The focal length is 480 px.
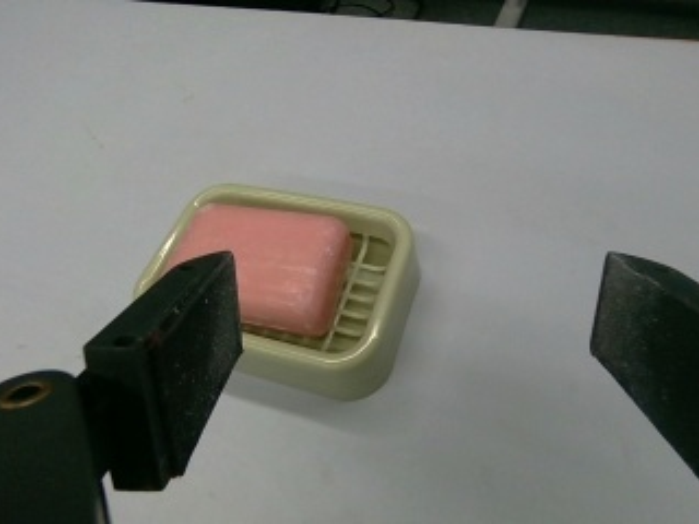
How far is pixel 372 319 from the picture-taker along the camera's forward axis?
0.195m

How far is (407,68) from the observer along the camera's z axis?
0.338 meters

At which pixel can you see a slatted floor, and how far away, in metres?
[359, 293], 0.222 metres

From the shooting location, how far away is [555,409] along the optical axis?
19.3cm

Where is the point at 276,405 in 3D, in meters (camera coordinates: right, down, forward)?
(-0.033, 0.064, 0.216)

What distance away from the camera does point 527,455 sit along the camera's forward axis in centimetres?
18.5

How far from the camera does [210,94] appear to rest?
0.361 metres

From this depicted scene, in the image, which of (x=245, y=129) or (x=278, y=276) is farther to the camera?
(x=245, y=129)

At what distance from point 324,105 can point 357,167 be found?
6.7cm

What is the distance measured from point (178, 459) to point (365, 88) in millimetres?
304

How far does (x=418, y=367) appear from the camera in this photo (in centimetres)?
21.4

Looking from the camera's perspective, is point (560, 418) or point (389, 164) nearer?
point (560, 418)

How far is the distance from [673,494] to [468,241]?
138 millimetres

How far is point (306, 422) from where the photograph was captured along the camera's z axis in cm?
20.9

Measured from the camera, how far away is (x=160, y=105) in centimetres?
36.5

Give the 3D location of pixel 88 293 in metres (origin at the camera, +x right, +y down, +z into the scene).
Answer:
(-0.146, 0.018, 0.274)

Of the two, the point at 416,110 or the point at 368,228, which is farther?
the point at 416,110

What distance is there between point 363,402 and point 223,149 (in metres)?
0.200
